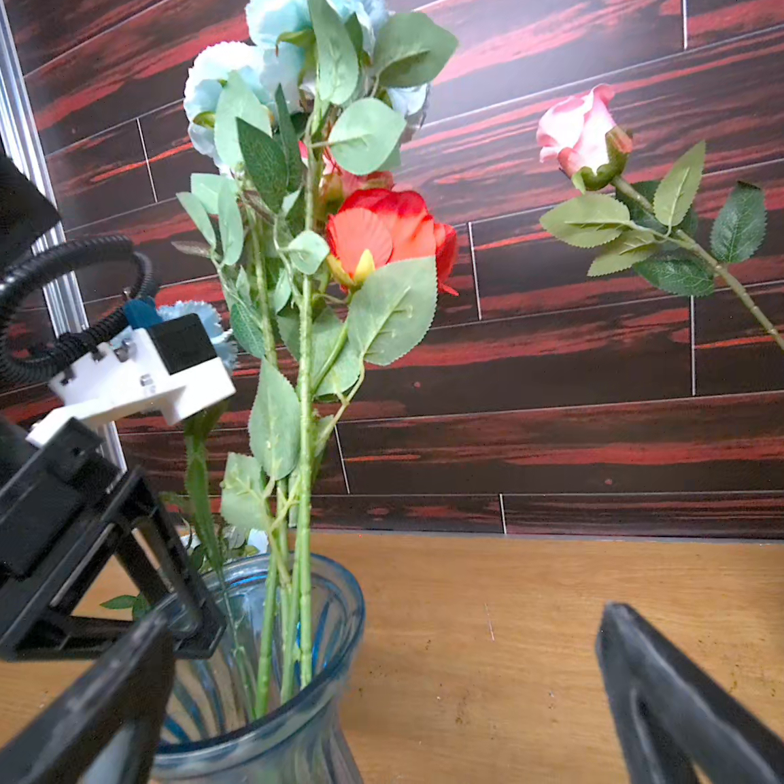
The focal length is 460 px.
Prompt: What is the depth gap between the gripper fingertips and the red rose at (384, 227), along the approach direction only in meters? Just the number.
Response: 0.147

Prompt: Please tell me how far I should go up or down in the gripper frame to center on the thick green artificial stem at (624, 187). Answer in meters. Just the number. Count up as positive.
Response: 0.053

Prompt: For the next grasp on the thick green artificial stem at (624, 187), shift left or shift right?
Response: right

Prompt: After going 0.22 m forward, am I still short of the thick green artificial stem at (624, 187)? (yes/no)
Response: Yes.

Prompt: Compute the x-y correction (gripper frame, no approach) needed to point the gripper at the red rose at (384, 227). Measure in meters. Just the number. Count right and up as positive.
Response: 0.002, 0.051

